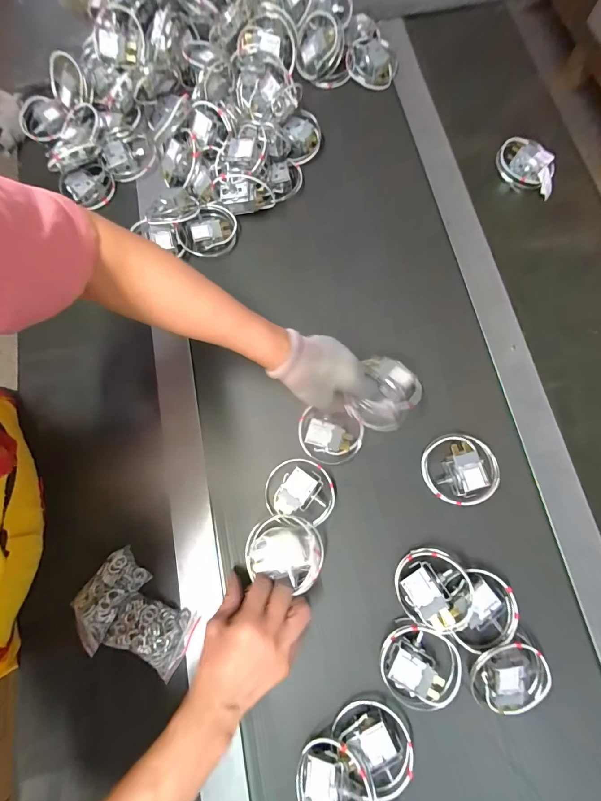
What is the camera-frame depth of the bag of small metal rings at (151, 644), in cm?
35.7
